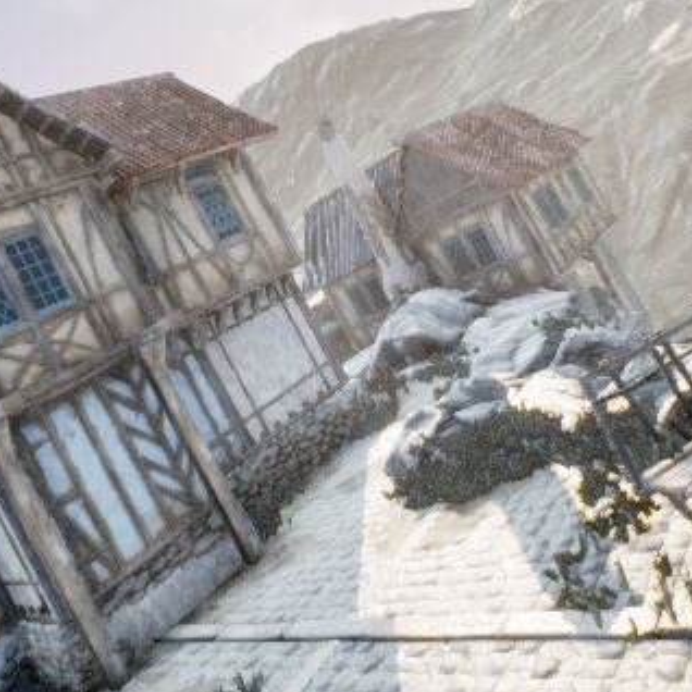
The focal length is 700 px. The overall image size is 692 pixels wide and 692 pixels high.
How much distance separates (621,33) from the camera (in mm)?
70216

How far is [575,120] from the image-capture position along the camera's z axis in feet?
199

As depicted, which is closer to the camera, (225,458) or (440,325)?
(225,458)

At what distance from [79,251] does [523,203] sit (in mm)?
13834

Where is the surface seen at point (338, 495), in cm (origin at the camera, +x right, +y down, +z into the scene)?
(-16, 253, 1283)

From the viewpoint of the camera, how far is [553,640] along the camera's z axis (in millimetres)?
6329

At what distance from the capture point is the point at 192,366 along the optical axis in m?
14.1

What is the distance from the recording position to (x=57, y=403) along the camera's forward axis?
10769 millimetres

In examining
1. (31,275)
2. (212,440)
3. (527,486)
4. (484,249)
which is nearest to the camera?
(527,486)

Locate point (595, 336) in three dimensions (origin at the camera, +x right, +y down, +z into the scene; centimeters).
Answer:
(459, -26, 1319)

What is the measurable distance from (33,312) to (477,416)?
7.24 meters

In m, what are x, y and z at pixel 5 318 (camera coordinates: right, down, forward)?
(-5.13, -0.44, 10.33)

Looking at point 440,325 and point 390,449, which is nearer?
point 390,449

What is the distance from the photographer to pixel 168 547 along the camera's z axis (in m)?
11.4

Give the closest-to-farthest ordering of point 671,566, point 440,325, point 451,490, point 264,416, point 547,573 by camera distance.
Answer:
1. point 671,566
2. point 547,573
3. point 451,490
4. point 264,416
5. point 440,325

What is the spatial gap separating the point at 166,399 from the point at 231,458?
3203 millimetres

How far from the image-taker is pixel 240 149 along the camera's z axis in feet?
48.9

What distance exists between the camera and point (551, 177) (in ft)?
74.7

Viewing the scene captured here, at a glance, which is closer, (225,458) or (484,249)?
(225,458)

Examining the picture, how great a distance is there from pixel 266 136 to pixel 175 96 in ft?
9.05

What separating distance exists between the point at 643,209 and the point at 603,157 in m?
9.21

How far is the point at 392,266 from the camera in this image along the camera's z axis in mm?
23189

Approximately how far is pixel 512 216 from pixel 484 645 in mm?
15850
